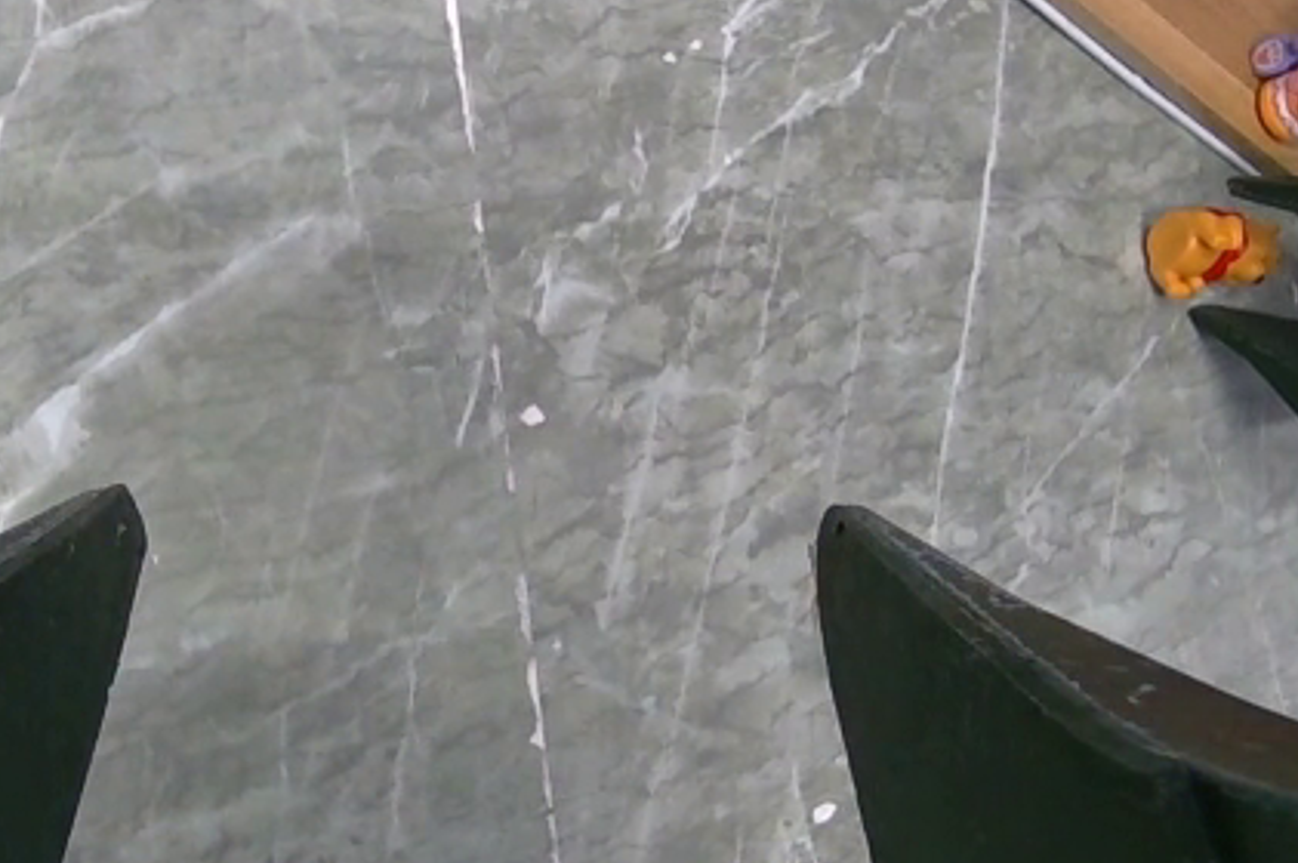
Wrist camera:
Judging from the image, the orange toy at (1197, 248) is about five centimetres long.
